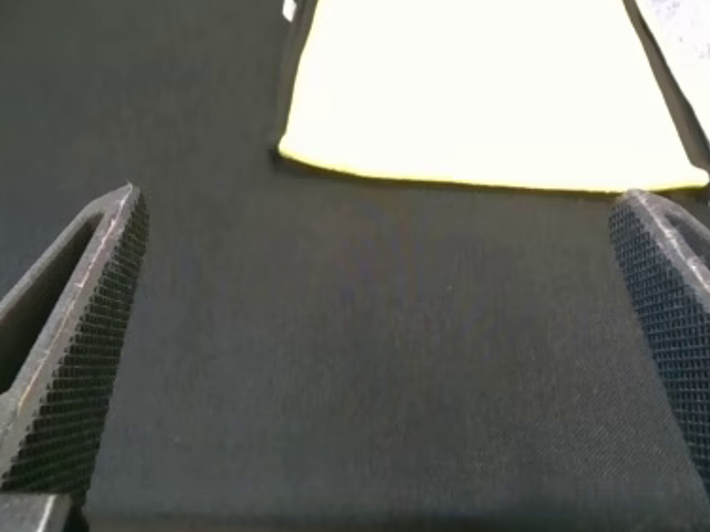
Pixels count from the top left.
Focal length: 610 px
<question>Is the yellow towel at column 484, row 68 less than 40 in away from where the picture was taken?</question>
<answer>yes</answer>
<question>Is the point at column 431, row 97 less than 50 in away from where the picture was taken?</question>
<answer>yes</answer>
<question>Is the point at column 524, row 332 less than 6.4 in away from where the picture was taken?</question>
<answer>no</answer>
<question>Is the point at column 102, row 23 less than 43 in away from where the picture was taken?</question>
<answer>yes</answer>
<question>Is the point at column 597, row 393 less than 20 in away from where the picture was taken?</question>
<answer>yes</answer>
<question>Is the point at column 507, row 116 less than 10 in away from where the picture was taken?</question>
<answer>no</answer>
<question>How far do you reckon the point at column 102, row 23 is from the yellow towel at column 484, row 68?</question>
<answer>around 13.6 in</answer>
